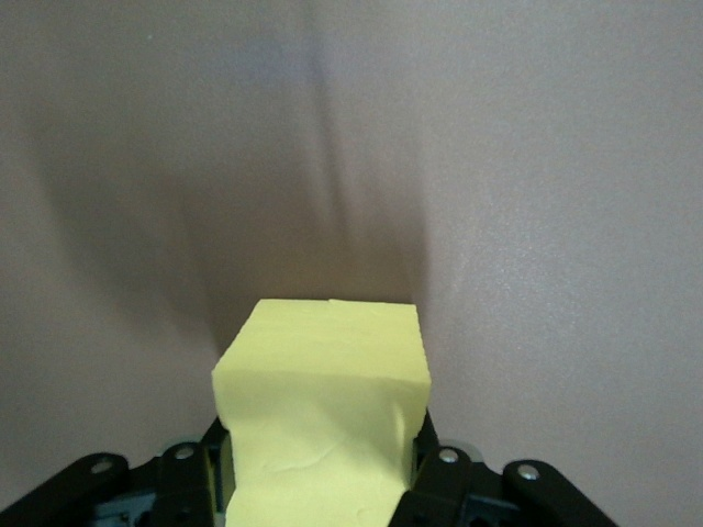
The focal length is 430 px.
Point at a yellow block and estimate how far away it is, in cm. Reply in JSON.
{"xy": [321, 381], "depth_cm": 12.1}
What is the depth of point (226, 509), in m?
0.128
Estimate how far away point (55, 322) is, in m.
0.191
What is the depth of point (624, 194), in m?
0.156
